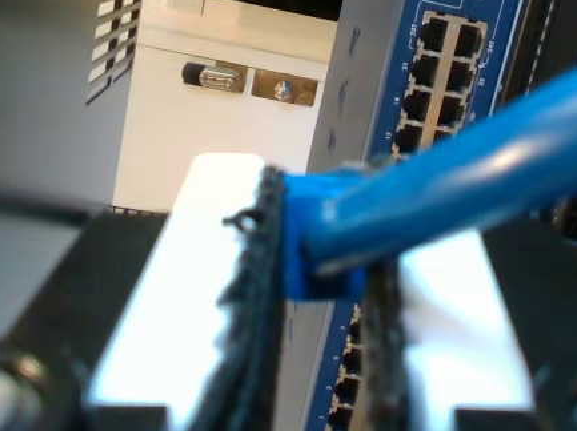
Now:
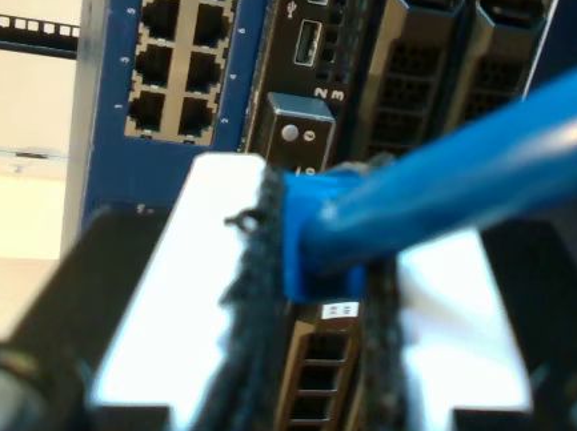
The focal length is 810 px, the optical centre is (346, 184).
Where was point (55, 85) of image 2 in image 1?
hidden
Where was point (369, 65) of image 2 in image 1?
hidden
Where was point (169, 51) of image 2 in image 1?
[358, 381]
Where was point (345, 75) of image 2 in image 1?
hidden
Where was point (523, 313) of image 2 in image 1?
on the gripper
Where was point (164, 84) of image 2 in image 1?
[352, 402]
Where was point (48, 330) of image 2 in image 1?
on the gripper
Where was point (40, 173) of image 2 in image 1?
hidden
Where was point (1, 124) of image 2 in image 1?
hidden
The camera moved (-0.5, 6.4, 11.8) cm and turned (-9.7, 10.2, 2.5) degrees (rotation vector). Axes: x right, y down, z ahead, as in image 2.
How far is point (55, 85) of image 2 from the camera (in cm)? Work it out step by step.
Same point in image 1: hidden, so can't triangulate
Depth by eye ≈ 288.1 cm
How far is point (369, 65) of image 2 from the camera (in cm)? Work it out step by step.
Same point in image 1: hidden, so can't triangulate
Depth by eye ≈ 24.4 cm
